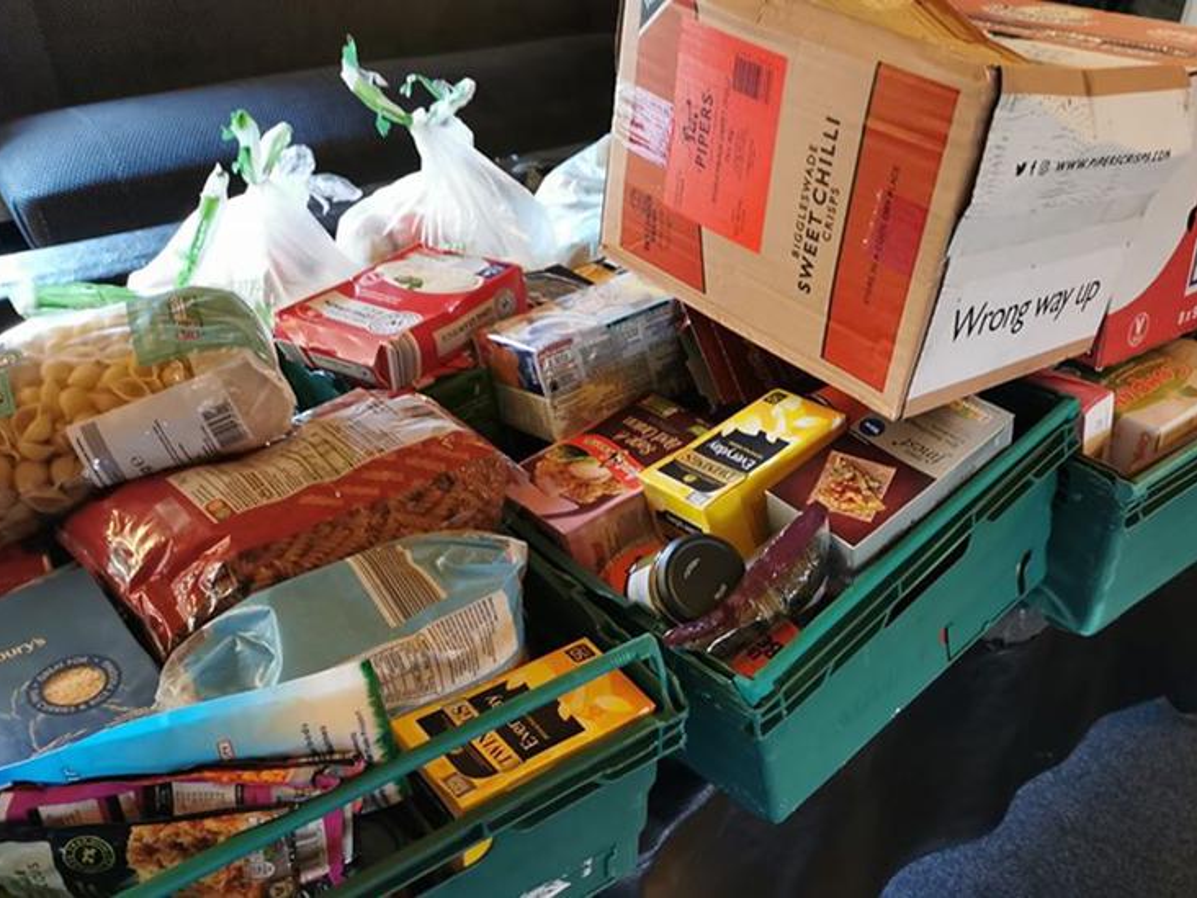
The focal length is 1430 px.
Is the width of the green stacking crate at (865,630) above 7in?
Yes
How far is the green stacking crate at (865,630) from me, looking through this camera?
110.4cm
